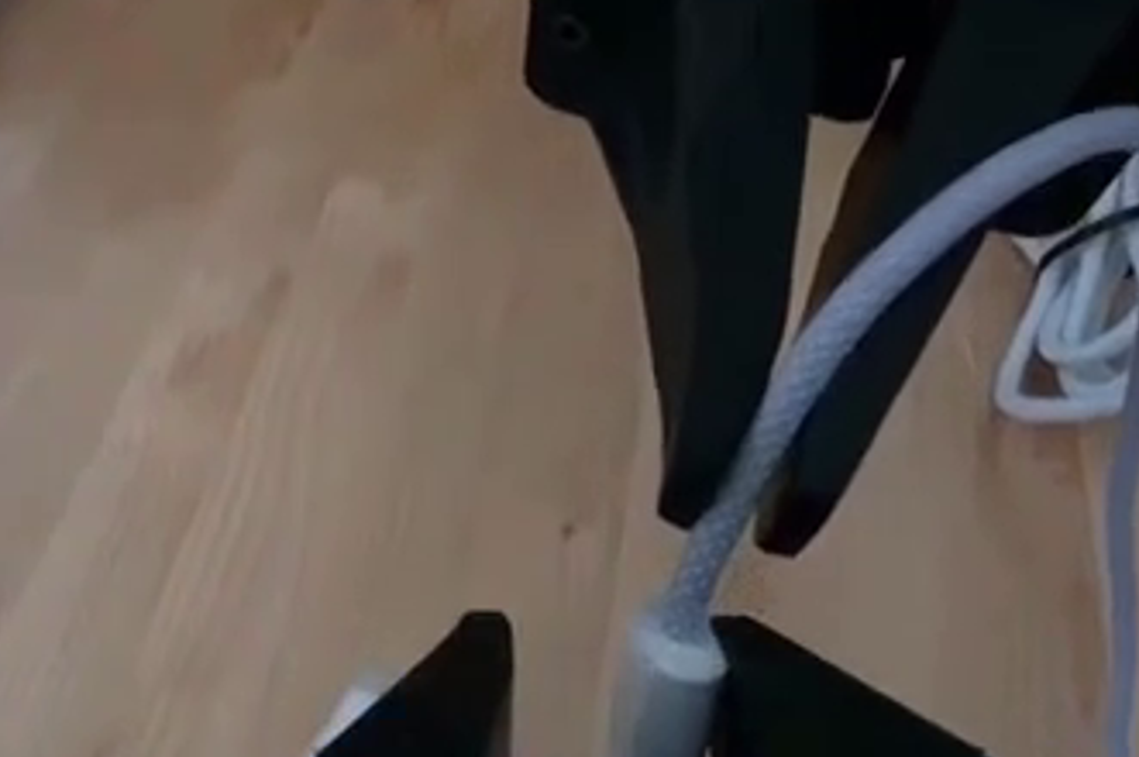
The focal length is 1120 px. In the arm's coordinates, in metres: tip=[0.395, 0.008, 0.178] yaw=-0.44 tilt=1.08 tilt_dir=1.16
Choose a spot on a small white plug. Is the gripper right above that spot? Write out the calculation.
Small white plug: pixel (658, 724)
Spot straight below the gripper: below the image
Offset right in the image ≈ 0.004 m
Offset up in the image ≈ -0.009 m (measured in the arm's xy plane; from this camera angle, the point appears above the landing spot)
Image right, in the arm's axes = (cos(yaw), sin(yaw)) = (cos(-0.44), sin(-0.44)) = (0.905, -0.426)
Image up, in the arm's axes = (-sin(yaw), cos(yaw)) = (0.426, 0.905)
Move = offset right × image right + offset up × image up = 0.004 × (0.905, -0.426) + (-0.009) × (0.426, 0.905) = (0.000, -0.010) m
New position = tip + move = (0.395, 0.008) + (0.000, -0.010) = (0.395, -0.002) m
Length of the move = √(0.000² + (-0.010)²) = 0.010 m
Lined up (within 0.02 m)? 0.010 < 0.02, so yes
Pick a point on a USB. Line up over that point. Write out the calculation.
USB: pixel (834, 356)
Spot straight below the gripper: below the image
Offset right in the image ≈ 0.019 m
Offset up in the image ≈ 0.010 m
Image right, in the arm's axes = (cos(yaw), sin(yaw)) = (cos(-0.44), sin(-0.44)) = (0.905, -0.426)
Image up, in the arm's axes = (-sin(yaw), cos(yaw)) = (0.426, 0.905)
Move = offset right × image right + offset up × image up = 0.019 × (0.905, -0.426) + 0.010 × (0.426, 0.905) = (0.021, 0.001) m
New position = tip + move = (0.395, 0.008) + (0.021, 0.001) = (0.416, 0.009) m
Length of the move = √(0.021² + 0.001²) = 0.021 m
Lined up already (within 0.02 m)? 0.021 ≥ 0.02, so no
